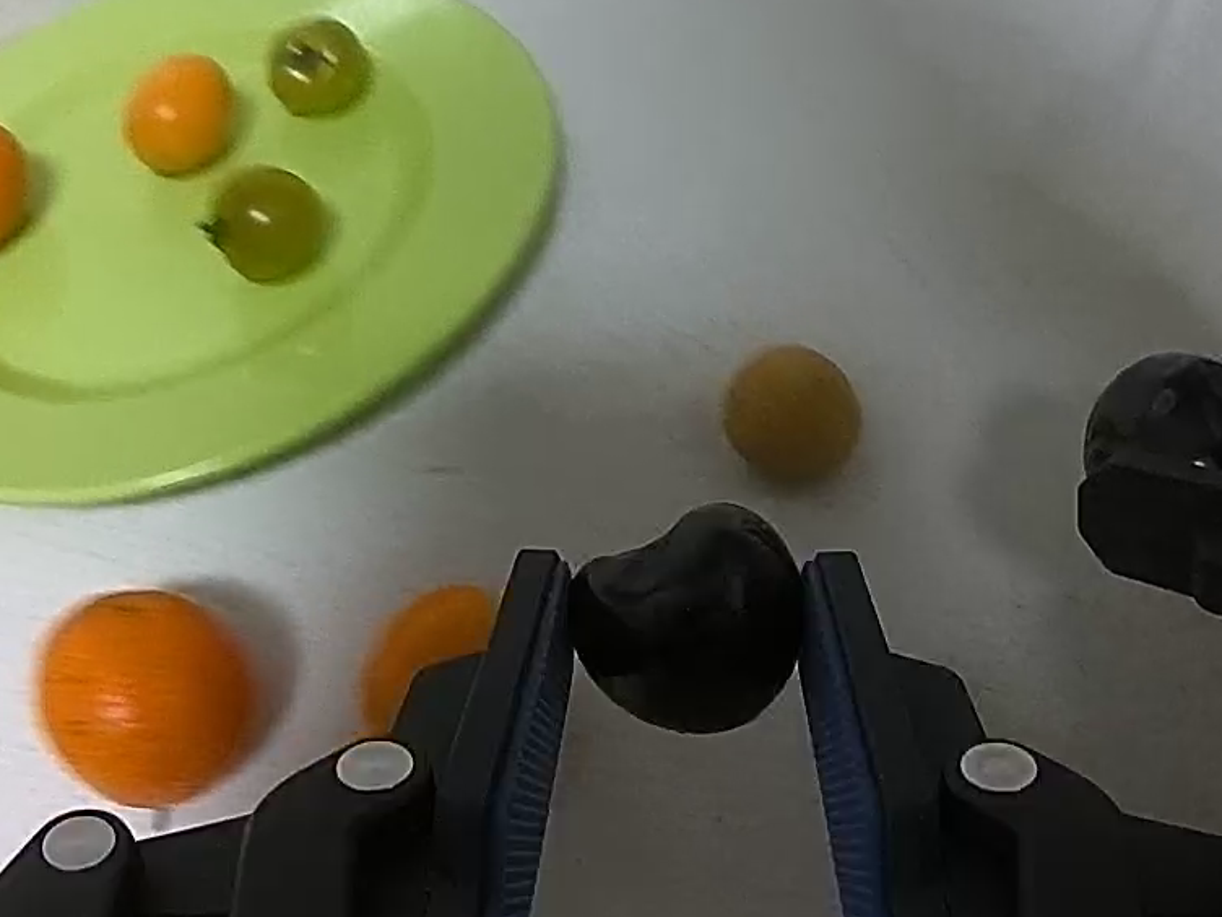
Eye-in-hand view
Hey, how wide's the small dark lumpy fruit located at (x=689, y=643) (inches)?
1.1 inches
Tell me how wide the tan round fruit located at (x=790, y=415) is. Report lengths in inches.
1.2 inches
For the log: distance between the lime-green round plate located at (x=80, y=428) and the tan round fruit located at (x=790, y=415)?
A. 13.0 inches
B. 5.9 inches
B. 5.9 inches
